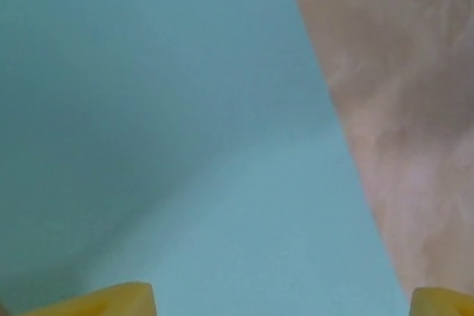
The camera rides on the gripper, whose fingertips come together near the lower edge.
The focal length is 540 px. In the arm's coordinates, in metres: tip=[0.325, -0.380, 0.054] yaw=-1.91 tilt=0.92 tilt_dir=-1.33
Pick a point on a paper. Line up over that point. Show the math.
Paper: pixel (87, 73)
Where the gripper would land: (164, 269)
Gap right in the image ≈ -0.018 m
Gap up in the image ≈ 0.042 m
Image right, in the arm's axes = (cos(yaw), sin(yaw)) = (cos(-1.91), sin(-1.91)) = (-0.333, -0.943)
Image up, in the arm's axes = (-sin(yaw), cos(yaw)) = (0.943, -0.333)
Move = gap right × image right + gap up × image up = -0.018 × (-0.333, -0.943) + 0.042 × (0.943, -0.333) = (0.046, 0.003) m
Target = tip + move = (0.325, -0.380) + (0.046, 0.003) = (0.371, -0.377) m
Distance to move = √(0.046² + 0.003²) = 0.046 m
Lined up before moving (within 0.02 m)? 0.046 ≥ 0.02, so no
